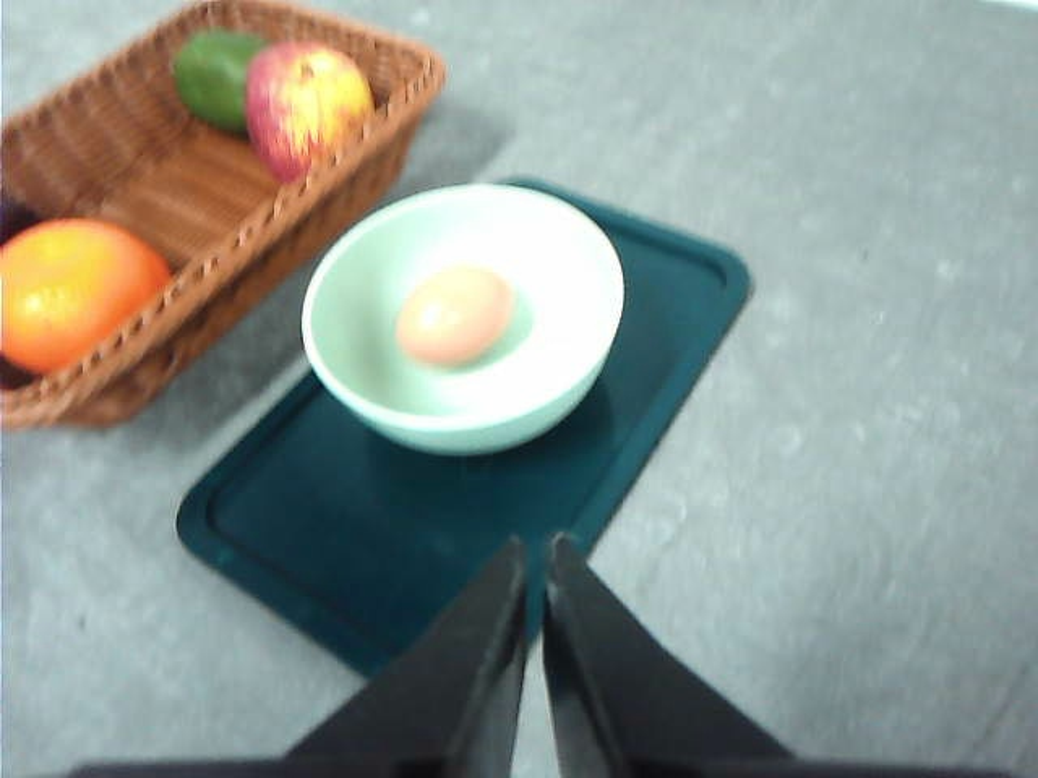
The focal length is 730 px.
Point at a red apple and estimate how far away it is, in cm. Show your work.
Location: (308, 93)
Endpoints: (250, 138), (350, 56)
Span in the image = √((350 − 250)² + (138 − 56)²) = 129 px
True span ≈ 6.9 cm
Distance from the camera = focal length × true span ÷ span in the image = 730 × 6.9 ÷ 129 = 39.0 cm
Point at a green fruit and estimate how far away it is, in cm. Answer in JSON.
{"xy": [211, 65], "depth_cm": 42.6}
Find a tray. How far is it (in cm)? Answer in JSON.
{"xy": [351, 530], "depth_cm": 31.1}
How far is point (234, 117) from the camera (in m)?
0.434
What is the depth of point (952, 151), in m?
0.433
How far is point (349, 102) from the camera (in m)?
0.388
